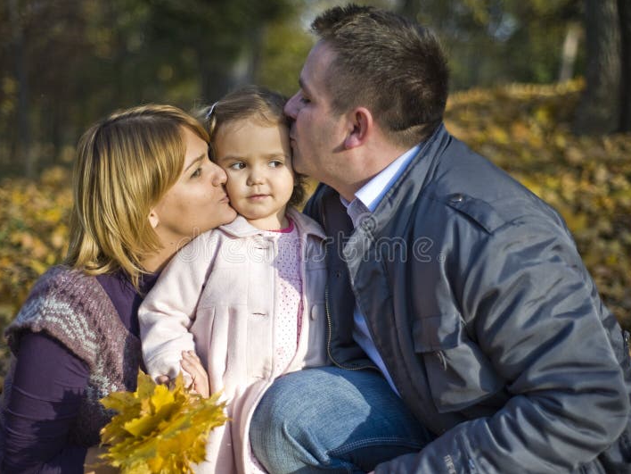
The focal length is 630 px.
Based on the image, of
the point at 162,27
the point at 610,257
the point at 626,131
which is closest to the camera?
the point at 610,257

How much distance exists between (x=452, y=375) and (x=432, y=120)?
0.88 metres

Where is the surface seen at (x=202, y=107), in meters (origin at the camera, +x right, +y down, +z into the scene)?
(-0.47, -0.54, 2.63)

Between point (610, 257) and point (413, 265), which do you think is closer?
point (413, 265)

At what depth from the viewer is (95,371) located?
2083mm

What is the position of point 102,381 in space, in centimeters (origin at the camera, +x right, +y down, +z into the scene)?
(-71, 48, 209)

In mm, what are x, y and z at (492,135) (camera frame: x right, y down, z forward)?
(2068, -1188, 7378)

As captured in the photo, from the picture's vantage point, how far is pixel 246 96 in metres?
2.36

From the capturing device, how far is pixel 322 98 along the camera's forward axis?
2.23 meters

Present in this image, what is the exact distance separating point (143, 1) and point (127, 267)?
11.5m

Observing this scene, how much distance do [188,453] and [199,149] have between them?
1.05 meters

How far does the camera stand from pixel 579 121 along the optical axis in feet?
23.2

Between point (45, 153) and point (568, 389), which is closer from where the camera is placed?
point (568, 389)

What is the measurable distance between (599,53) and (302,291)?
19.8 feet

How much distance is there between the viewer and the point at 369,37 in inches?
82.9

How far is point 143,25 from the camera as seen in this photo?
15088 mm

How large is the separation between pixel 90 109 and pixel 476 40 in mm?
17753

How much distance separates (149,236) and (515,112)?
7170 mm

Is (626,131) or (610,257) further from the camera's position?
(626,131)

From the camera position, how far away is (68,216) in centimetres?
648

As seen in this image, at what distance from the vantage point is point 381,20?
212 cm

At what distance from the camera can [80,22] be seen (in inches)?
768

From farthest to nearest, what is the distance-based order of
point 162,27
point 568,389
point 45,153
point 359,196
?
point 45,153 > point 162,27 > point 359,196 > point 568,389
